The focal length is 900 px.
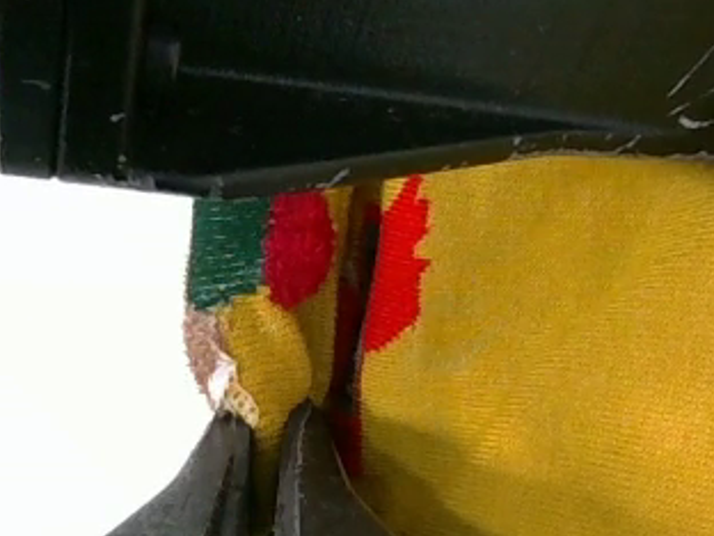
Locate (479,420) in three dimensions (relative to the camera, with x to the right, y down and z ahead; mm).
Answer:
(17, 22, 127)

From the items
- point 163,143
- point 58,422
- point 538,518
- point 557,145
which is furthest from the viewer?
point 58,422

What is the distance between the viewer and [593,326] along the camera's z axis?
122 millimetres

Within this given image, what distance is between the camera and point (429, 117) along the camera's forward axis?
9.1 cm

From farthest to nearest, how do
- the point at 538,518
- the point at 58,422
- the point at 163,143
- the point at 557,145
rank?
1. the point at 58,422
2. the point at 538,518
3. the point at 557,145
4. the point at 163,143

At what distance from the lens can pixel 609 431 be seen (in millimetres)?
118

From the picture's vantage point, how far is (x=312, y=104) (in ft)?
0.28

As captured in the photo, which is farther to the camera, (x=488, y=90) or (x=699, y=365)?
(x=699, y=365)

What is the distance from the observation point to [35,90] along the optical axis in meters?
0.07

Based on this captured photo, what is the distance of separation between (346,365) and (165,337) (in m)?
0.06

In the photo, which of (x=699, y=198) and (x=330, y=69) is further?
(x=699, y=198)

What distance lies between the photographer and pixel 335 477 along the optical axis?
10.7 cm

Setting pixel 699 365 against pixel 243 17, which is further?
pixel 699 365

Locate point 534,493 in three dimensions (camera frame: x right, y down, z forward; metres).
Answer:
(0.024, 0.031, 0.123)

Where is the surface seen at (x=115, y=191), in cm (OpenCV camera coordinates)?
(-5.5, -1.7, 20.3)

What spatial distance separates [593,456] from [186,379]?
0.300ft

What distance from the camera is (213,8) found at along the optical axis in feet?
0.26

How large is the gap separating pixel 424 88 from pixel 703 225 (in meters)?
0.05

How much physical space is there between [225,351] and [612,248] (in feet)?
0.19

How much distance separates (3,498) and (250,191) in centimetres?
17.9

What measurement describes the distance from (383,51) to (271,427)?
63 mm

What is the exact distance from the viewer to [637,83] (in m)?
0.10

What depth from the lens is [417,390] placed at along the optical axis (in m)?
0.13
